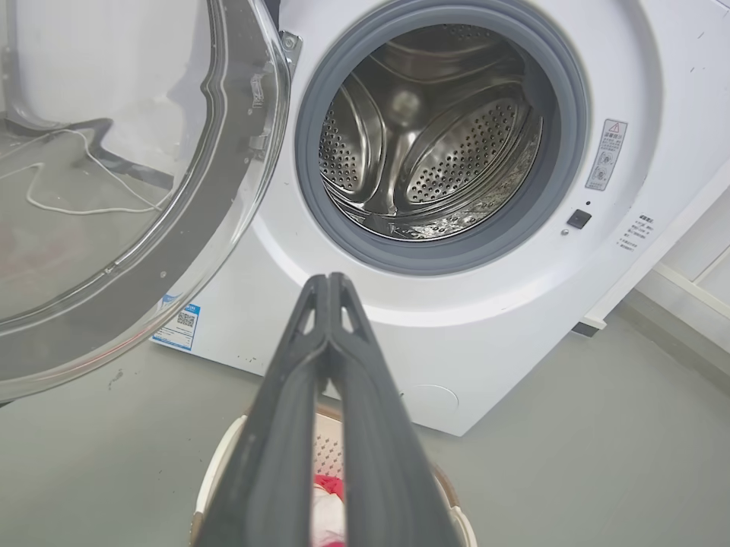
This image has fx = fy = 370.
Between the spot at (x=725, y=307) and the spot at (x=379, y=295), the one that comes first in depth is the spot at (x=379, y=295).
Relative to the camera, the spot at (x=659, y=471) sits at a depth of 37.3 in.
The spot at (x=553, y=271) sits 21.4 in from the camera.
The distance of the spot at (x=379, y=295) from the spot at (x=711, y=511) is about 39.7 in.
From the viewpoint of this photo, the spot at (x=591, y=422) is 39.1 in away.
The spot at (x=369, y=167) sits 33.6 in from the camera.
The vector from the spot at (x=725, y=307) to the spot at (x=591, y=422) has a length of 45.9 in.
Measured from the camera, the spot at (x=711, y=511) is 35.6 in away.
